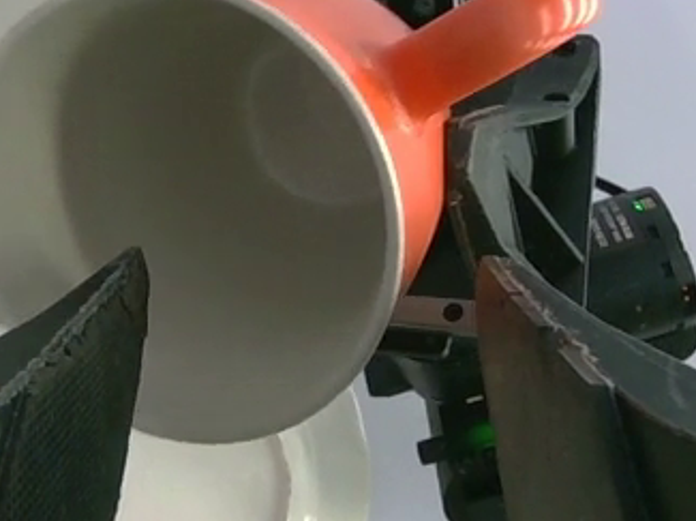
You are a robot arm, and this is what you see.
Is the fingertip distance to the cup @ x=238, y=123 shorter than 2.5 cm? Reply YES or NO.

NO.

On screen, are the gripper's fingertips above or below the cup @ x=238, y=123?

Below.

